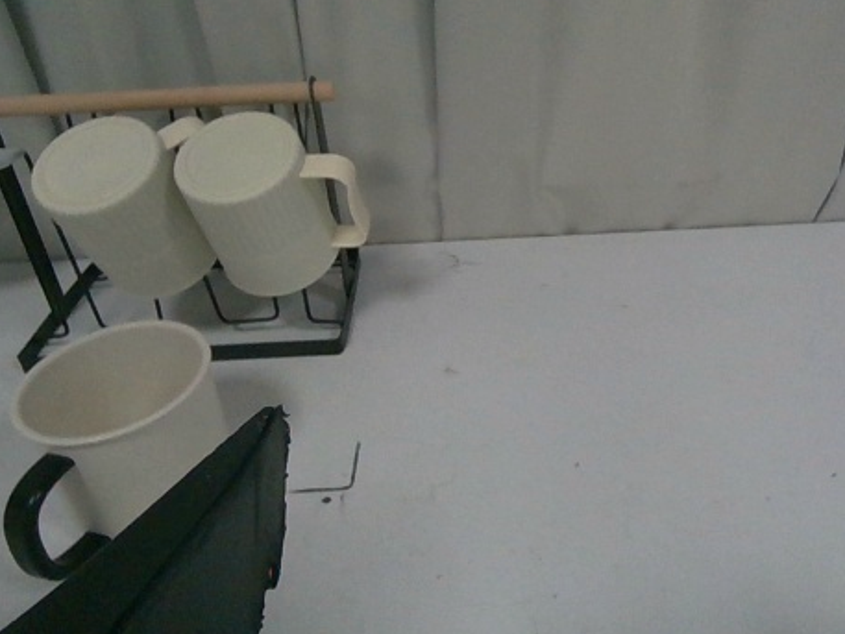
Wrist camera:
how far do I still have to push forward to be even with the cup at pixel (x=124, y=407)
A: 486 mm
B: 244 mm
C: 1931 mm
D: 969 mm
=> B
Compared with the jaws, is the cup at pixel (x=124, y=407) on the left or the right?
A: right
B: left
=> B
